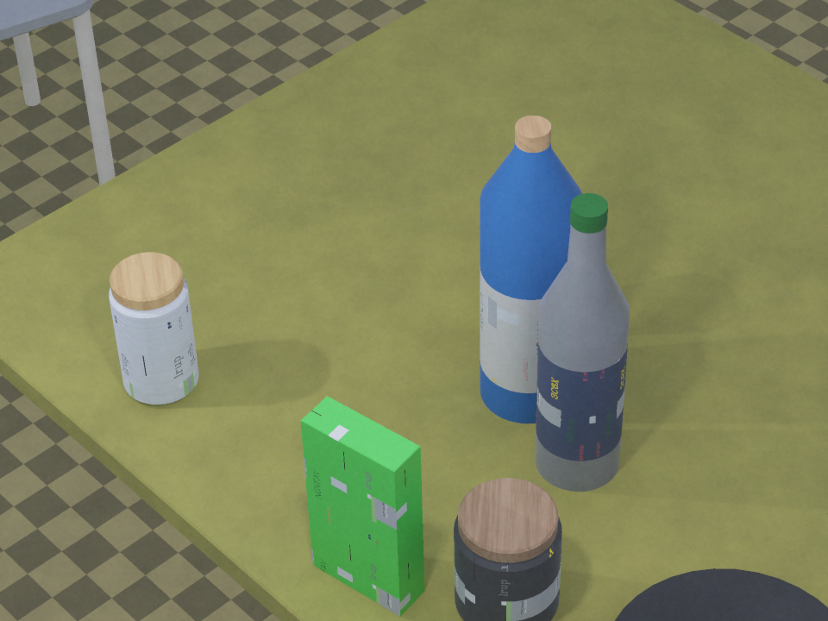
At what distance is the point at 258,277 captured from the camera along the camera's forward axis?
2.06 meters

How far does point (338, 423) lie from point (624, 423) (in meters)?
0.35

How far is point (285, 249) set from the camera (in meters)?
2.09

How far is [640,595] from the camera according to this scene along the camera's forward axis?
1.72 meters

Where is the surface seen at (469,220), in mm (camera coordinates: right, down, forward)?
(57, -92, 2113)

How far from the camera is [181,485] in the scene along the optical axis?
1858 mm

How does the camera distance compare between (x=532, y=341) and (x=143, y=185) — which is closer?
(x=532, y=341)

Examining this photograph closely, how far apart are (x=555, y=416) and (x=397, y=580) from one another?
0.668 feet

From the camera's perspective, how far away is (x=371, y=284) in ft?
6.71

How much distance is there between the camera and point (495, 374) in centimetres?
187.8

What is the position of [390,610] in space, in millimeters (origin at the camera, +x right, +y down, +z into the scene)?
(-20, 252, 1748)

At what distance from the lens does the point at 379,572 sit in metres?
1.72

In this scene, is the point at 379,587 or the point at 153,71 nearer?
the point at 379,587

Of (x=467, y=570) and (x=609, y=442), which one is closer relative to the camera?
(x=467, y=570)

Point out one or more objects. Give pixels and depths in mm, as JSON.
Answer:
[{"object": "box", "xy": [364, 504], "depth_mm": 1677}]

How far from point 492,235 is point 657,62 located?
0.61m

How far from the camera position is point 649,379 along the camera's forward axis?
1942 millimetres

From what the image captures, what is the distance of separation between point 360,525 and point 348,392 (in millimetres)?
260
